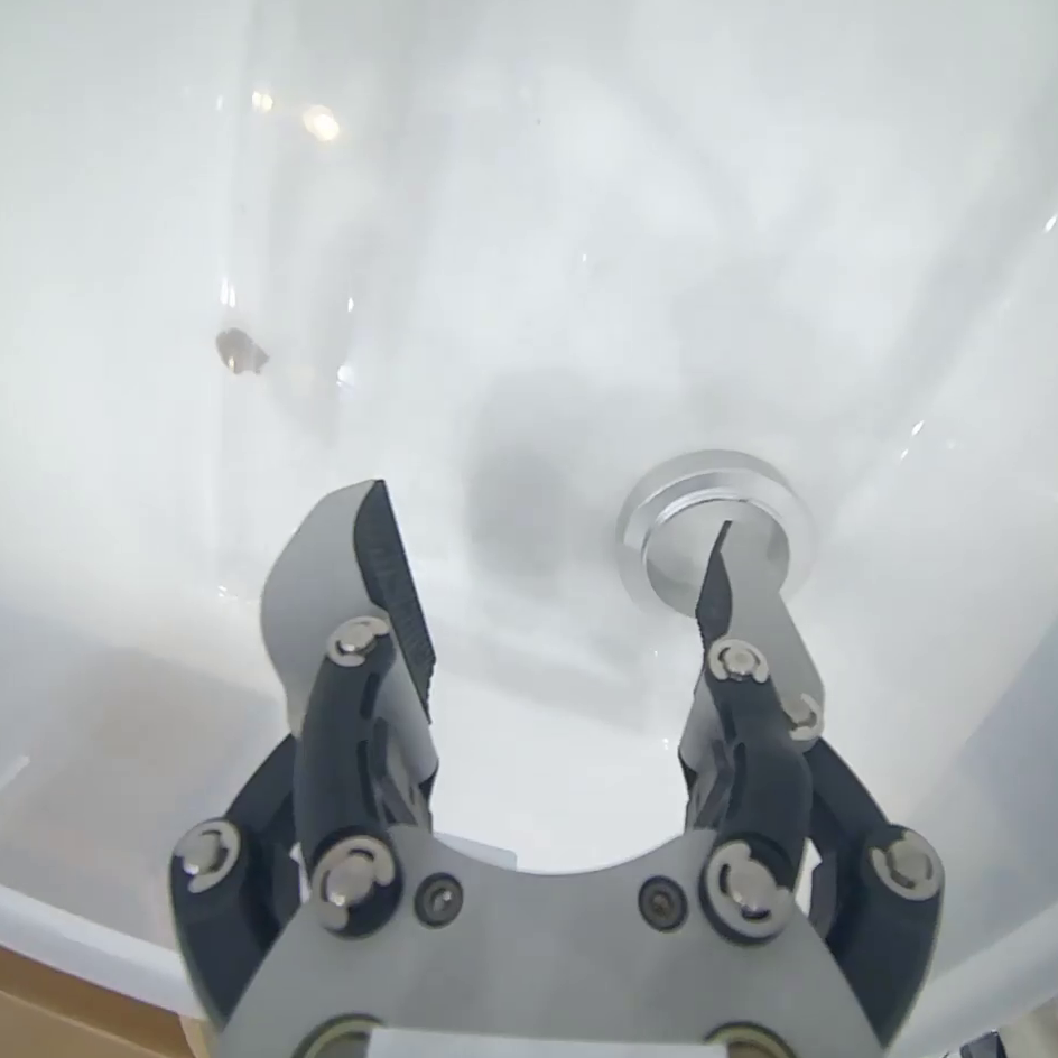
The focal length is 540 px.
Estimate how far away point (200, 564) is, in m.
0.168
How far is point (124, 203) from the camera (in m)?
0.118
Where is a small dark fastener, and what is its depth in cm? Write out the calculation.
Pixel: (241, 350)
Edge pixels: (219, 332), (259, 372)
Span in pixels = √((259 - 219)² + (372 - 332)²) = 57 px
Real span ≈ 1.4 cm
Distance = focal length × real span / span in pixels = 540 × 1.4 / 57 = 13.3 cm
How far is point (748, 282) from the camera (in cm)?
11.5
